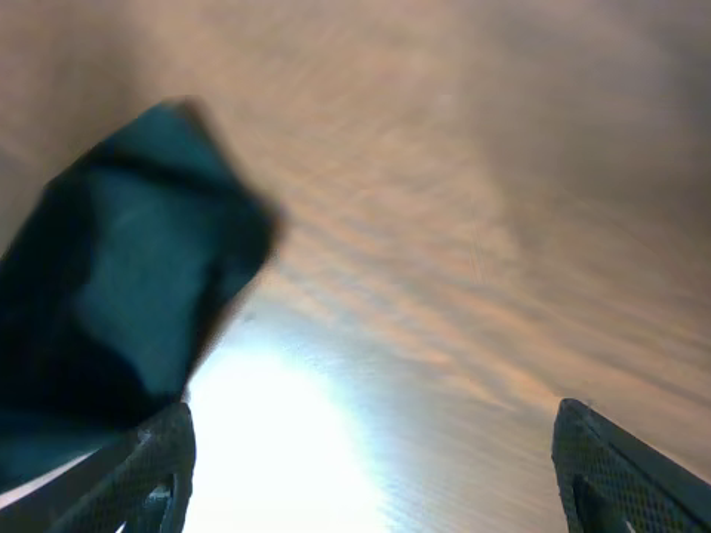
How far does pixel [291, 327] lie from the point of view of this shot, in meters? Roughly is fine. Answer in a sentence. Seen from the camera, pixel [291, 327] lies at a depth of 0.29 meters.
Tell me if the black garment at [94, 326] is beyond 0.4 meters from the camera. No.
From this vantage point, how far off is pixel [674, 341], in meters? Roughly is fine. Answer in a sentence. Seen from the camera, pixel [674, 341] lies at a depth of 0.26 meters.
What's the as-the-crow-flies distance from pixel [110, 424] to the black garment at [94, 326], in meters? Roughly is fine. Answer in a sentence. The distance of pixel [110, 424] from the black garment at [94, 326] is about 0.06 meters.
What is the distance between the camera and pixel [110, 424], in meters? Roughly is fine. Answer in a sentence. In this image, the depth of pixel [110, 424] is roughly 0.30 meters.
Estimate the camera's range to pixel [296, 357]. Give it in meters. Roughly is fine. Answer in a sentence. The camera is separated from pixel [296, 357] by 0.29 meters.
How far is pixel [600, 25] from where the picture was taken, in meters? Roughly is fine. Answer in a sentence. The estimated depth of pixel [600, 25] from the camera is 0.28 meters.
